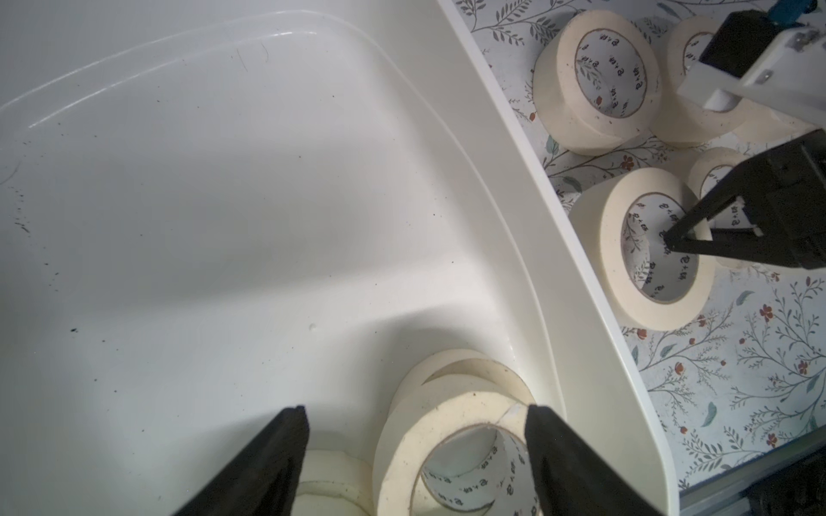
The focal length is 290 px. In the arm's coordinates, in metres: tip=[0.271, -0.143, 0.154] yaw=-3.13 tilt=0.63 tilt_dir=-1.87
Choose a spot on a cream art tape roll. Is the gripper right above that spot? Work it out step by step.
Cream art tape roll: pixel (595, 70)
Going straight down, the gripper lands at: (373, 348)
Gap right in the picture: about 0.230 m
Gap up in the picture: about 0.261 m
Picture right, in the arm's axes = (cos(yaw), sin(yaw)) = (cos(-3.13), sin(-3.13)) = (-1.000, -0.012)
Picture up, in the arm's axes = (-sin(yaw), cos(yaw)) = (0.012, -1.000)
Move = gap right * picture right + gap up * picture up = 0.230 * (-1.000, -0.012) + 0.261 * (0.012, -1.000) = (-0.227, -0.264) m
Goal = tip + move = (0.271, -0.143) + (-0.227, -0.264) = (0.044, -0.407) m
Distance to move = sqrt((-0.227)^2 + (-0.264)^2) = 0.348 m
Lined up (within 0.02 m)? 0.348 >= 0.02, so no
